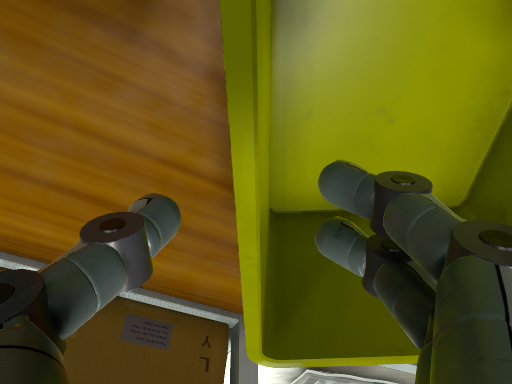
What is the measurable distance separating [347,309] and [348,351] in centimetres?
3.2

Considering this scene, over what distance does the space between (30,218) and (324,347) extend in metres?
0.305

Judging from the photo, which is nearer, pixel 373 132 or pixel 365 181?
pixel 365 181

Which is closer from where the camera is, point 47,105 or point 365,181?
point 365,181

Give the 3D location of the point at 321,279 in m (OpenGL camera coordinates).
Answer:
(0.055, -0.074, -0.291)

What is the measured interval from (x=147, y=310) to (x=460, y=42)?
41.1cm

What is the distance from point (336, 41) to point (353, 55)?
0.66 inches

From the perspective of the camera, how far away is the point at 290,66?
0.251 meters

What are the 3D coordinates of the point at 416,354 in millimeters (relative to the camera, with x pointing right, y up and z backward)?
(115, -117, -248)

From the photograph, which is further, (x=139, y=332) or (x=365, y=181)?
(x=139, y=332)

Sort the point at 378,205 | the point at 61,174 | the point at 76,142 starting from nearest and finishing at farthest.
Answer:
the point at 378,205
the point at 76,142
the point at 61,174

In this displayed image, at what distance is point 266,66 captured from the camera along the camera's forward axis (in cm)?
18.5

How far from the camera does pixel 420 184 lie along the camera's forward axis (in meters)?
0.099

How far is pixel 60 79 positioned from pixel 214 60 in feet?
0.380

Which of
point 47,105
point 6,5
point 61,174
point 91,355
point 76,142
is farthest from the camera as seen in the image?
point 91,355

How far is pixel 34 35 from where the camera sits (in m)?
0.237

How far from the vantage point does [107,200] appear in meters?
0.334

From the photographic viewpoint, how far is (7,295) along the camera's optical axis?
2.95 inches

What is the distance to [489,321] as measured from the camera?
0.171 ft

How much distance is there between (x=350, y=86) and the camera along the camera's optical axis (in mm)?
262

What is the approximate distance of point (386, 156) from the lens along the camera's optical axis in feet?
1.001

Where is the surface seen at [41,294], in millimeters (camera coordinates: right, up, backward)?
(-48, -23, -77)

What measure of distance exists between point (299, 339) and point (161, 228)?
0.185m
